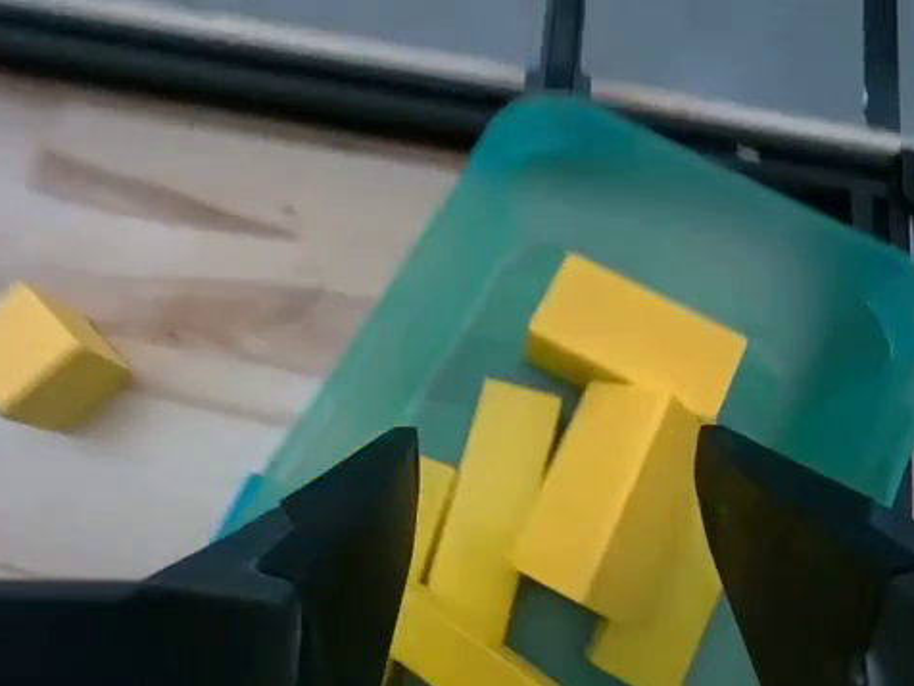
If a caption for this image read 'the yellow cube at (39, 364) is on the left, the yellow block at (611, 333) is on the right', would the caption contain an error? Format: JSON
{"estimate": "no"}

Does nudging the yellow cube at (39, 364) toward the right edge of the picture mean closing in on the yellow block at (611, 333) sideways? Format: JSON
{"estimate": "yes"}

